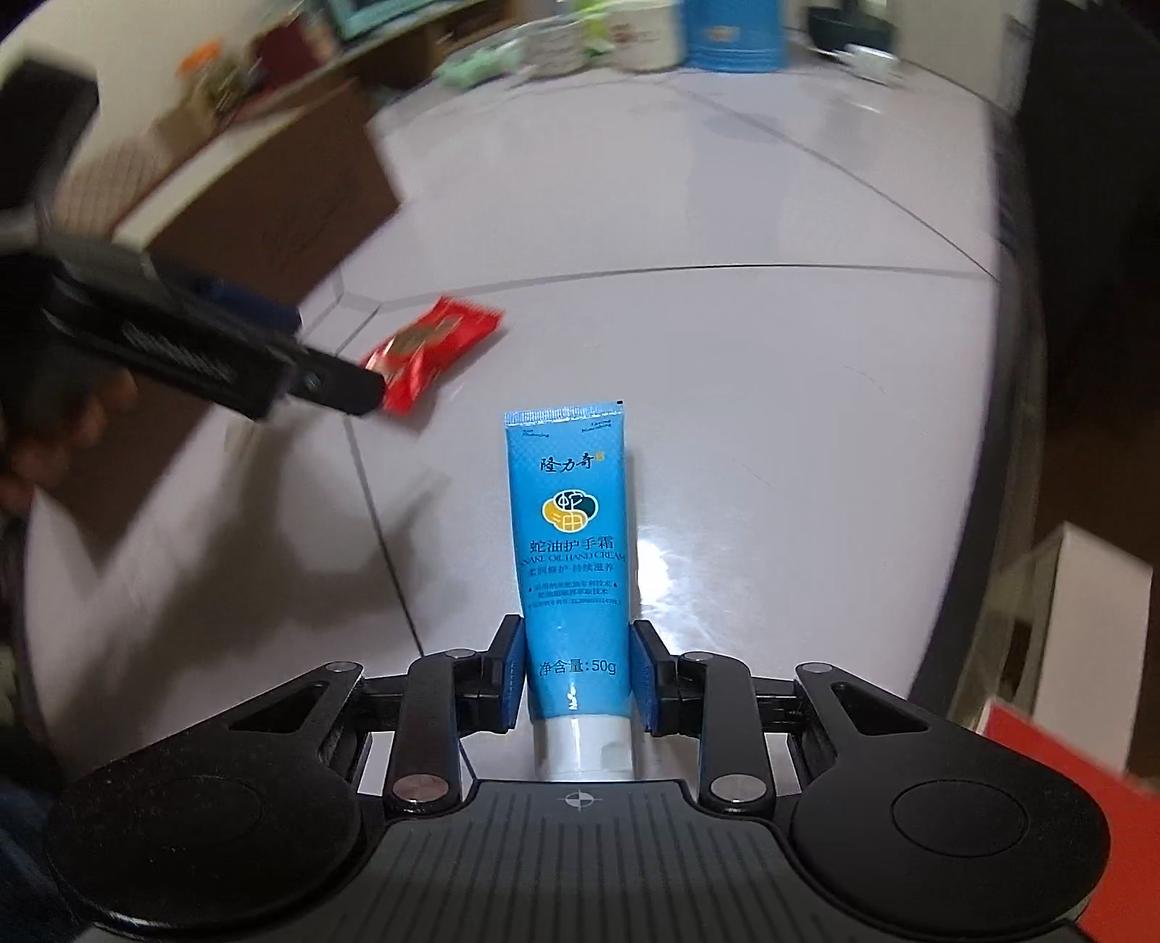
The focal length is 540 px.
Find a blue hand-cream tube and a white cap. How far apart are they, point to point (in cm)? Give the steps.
Blue hand-cream tube: at (565, 456), depth ≈ 13.9 cm
White cap: at (578, 748), depth ≈ 12.6 cm
Gap across the image ≈ 7.3 cm
Depth gap = 13.9 − 12.6 = 1.3 cm
Straight-line distance = √(gap across the image² + depth gap²) = √(7.3² + 1.3²) = 7.4 cm
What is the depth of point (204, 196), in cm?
23.1
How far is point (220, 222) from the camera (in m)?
0.25
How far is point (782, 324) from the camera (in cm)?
24.6
